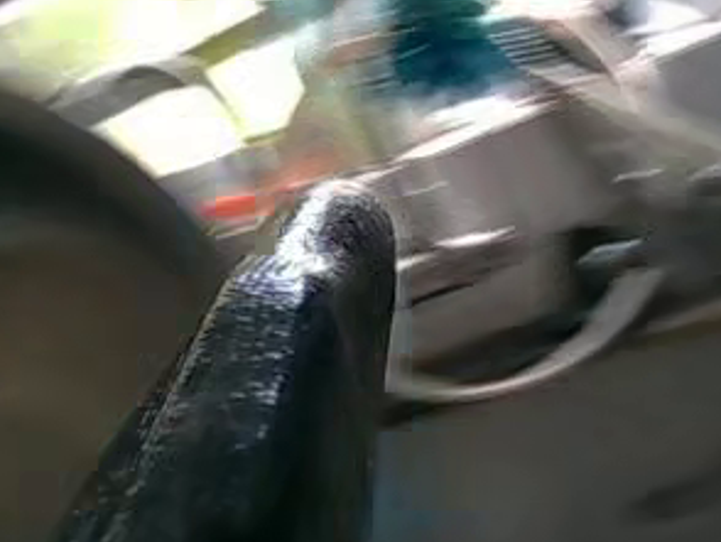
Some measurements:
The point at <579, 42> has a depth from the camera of 56.6 cm.
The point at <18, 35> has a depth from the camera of 74.5 cm.
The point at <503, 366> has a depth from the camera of 57.2 cm.
